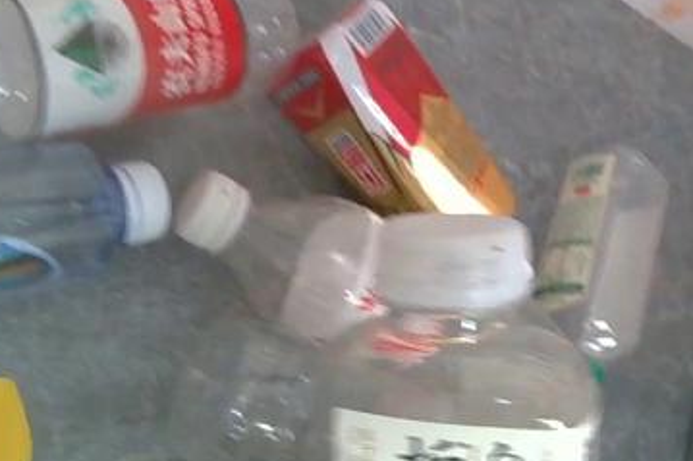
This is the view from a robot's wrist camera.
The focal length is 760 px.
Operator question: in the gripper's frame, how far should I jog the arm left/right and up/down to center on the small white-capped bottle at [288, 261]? 5.0 cm to the left, then 11.8 cm down
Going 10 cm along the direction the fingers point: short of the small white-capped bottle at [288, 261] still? Yep
